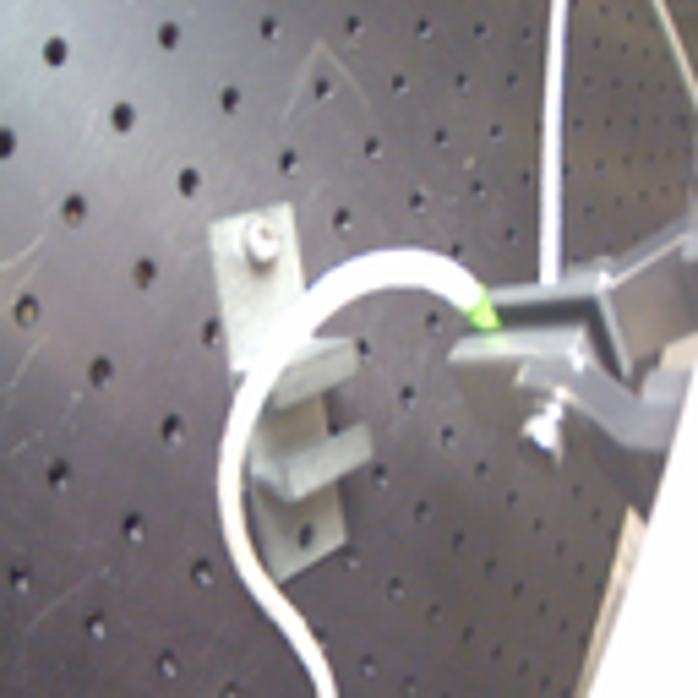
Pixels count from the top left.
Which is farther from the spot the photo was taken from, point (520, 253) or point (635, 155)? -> When point (520, 253) and point (635, 155) are compared by camera distance, the farther is point (635, 155).
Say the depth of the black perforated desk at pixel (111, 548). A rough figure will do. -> The distance from the camera to the black perforated desk at pixel (111, 548) is 15 centimetres.
